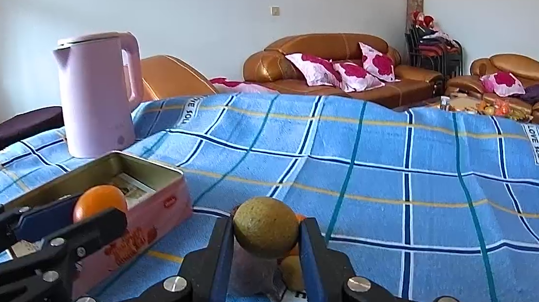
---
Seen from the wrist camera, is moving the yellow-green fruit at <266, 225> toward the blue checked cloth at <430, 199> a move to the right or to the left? right
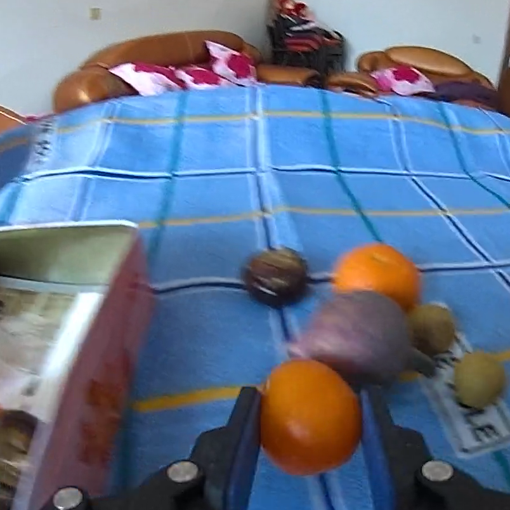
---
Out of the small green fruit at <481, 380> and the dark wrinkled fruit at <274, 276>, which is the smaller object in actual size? the small green fruit
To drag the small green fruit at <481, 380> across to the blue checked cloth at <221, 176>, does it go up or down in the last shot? up
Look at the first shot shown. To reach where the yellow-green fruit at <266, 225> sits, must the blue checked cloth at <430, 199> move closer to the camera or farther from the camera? closer
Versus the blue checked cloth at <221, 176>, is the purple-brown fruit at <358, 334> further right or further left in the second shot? right
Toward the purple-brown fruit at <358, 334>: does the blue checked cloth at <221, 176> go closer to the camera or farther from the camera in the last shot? closer
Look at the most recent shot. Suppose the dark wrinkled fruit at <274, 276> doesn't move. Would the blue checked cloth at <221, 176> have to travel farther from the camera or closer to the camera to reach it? closer
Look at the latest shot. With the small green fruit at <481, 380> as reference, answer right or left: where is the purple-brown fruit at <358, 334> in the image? left
